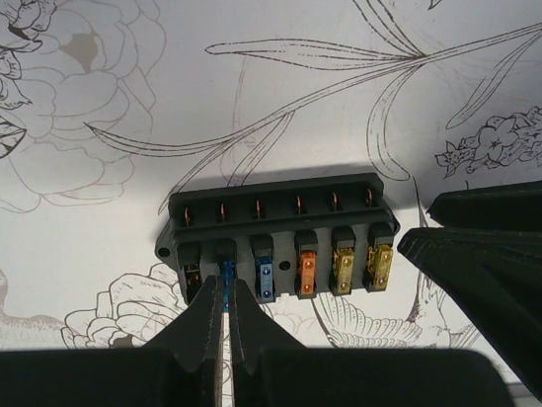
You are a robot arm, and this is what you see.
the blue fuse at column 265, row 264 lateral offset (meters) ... right by 0.020
